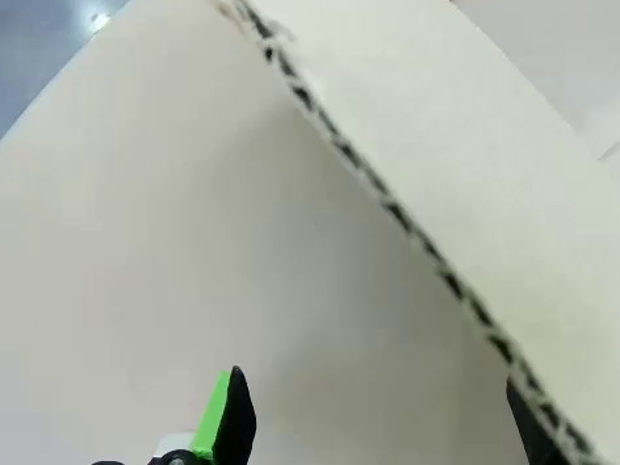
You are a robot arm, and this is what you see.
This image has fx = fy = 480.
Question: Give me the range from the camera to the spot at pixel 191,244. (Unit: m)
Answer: 0.277

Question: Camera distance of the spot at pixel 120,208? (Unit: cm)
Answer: 29.4

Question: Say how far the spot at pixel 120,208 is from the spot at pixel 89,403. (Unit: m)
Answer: 0.134

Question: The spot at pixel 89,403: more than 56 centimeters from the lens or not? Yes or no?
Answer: no

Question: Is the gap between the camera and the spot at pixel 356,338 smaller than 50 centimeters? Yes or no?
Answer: yes

